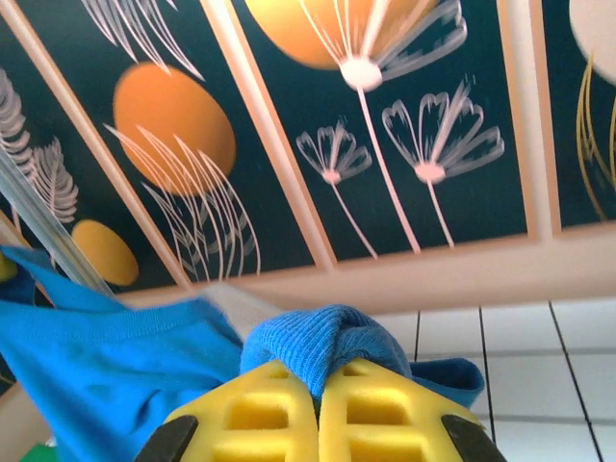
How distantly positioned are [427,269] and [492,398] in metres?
0.220

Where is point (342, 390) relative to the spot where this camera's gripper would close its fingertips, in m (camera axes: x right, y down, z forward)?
(0.004, -0.005, -0.022)

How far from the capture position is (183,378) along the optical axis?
283mm

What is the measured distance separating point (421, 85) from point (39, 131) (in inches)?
27.69

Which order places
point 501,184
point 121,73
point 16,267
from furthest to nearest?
point 121,73
point 501,184
point 16,267

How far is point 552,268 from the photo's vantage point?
22.60 inches

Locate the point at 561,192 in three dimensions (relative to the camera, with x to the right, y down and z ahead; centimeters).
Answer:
(34.7, -5.9, 51.5)

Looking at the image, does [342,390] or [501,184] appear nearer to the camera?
[342,390]

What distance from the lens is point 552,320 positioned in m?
0.554

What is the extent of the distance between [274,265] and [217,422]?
0.680m

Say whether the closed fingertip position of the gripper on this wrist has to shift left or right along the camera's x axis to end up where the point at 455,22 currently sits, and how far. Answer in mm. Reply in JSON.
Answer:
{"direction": "right", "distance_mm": 174}

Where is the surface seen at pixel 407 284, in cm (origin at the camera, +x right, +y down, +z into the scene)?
(17.6, 8.7, 67.0)

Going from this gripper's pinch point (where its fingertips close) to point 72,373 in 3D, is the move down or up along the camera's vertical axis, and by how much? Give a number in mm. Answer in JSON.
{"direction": "down", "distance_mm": 68}

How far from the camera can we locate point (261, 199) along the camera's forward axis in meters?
0.667

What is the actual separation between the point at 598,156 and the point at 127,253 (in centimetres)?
87.2

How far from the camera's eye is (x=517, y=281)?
1.968 feet

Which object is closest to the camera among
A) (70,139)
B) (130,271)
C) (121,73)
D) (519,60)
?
(519,60)

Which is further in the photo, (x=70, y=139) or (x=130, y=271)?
(x=130, y=271)

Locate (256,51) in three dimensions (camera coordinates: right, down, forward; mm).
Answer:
(-72, -258, 532)

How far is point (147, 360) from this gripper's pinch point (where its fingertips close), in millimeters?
235

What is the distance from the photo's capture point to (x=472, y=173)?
0.538 m

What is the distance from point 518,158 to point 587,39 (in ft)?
0.482

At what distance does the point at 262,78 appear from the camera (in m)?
0.551

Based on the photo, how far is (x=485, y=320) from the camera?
0.600 meters

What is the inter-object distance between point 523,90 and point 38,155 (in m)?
0.863

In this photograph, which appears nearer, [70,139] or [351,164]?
[351,164]

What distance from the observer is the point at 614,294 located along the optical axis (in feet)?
1.821
